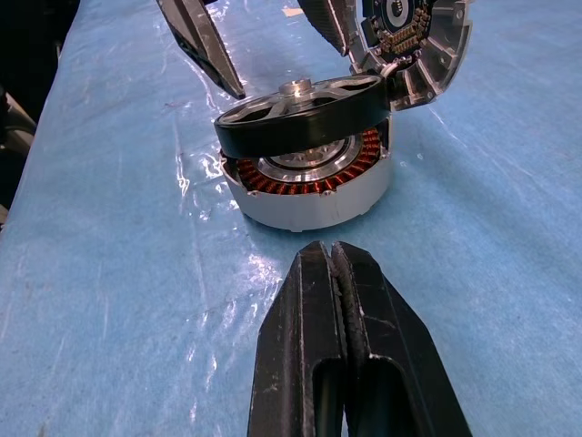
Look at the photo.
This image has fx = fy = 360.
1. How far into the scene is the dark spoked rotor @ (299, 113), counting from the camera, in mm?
135
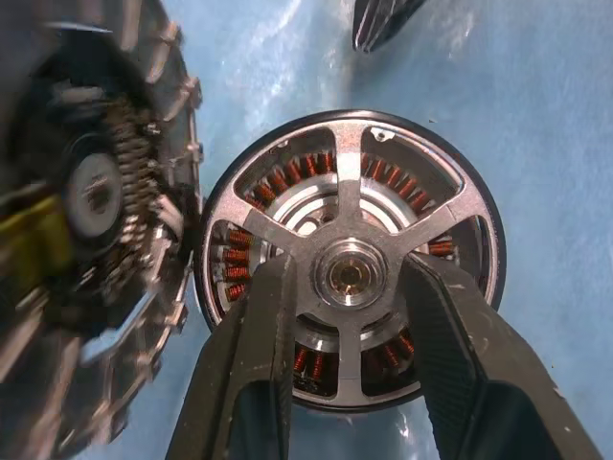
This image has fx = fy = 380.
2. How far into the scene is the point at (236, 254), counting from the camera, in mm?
104
